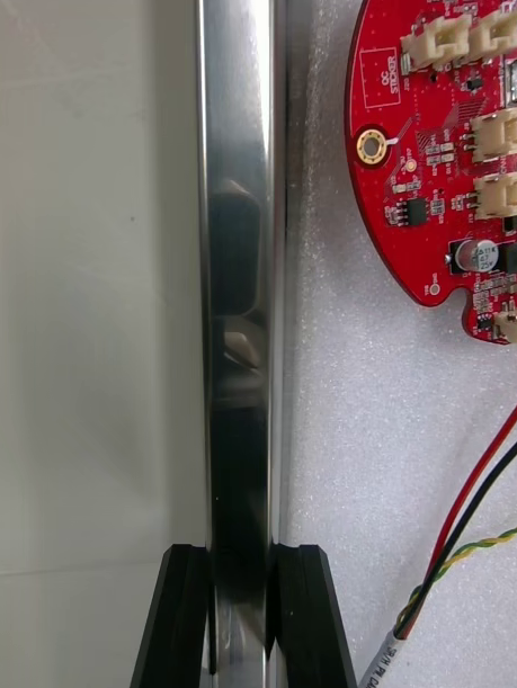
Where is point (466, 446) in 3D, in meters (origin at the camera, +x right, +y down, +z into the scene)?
(0.054, 0.026, 0.116)

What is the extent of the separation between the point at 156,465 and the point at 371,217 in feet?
0.25

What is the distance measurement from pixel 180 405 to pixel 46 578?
6.1 centimetres

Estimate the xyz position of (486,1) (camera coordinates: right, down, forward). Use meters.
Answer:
(0.040, -0.060, 0.077)

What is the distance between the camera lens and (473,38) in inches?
3.08

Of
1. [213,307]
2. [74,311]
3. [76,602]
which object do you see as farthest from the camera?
[76,602]

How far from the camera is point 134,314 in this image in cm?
9.8

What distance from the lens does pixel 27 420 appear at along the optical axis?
4.03 inches

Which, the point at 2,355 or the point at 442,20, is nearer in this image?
the point at 442,20

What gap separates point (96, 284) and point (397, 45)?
2.89 inches

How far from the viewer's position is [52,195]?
89 mm

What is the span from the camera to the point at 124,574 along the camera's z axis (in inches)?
4.64

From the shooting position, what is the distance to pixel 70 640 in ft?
0.40

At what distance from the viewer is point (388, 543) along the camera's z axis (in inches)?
4.73

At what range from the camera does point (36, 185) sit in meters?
0.09

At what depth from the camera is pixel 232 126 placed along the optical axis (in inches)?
2.67

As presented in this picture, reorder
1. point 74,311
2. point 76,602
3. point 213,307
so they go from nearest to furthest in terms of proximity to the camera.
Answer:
point 213,307 → point 74,311 → point 76,602

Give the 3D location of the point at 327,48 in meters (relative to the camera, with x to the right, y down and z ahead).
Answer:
(0.014, -0.059, 0.087)

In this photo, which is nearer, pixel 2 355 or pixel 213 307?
pixel 213 307

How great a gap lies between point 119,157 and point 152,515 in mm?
86

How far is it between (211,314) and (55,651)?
11.3 cm

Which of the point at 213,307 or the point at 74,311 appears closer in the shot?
the point at 213,307
